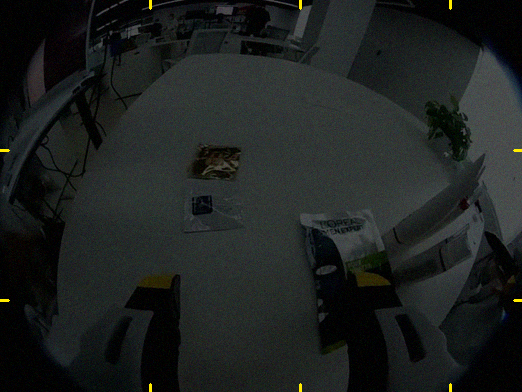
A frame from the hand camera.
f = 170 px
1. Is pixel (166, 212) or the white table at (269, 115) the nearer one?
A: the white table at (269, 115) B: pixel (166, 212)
B
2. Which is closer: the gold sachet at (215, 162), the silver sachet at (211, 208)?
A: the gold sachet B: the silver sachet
B
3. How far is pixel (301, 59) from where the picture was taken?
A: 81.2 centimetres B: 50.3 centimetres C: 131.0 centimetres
C
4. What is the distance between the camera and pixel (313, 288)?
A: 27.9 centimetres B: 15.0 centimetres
B
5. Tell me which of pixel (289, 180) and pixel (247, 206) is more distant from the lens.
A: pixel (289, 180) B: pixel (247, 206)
A
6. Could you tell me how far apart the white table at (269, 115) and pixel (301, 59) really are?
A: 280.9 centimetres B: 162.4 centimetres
B
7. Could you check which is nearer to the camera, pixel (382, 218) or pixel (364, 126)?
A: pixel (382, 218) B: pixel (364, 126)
A
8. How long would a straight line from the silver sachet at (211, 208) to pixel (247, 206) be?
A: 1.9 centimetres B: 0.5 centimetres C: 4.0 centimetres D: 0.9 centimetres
C
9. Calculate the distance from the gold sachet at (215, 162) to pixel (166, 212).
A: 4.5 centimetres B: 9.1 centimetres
B
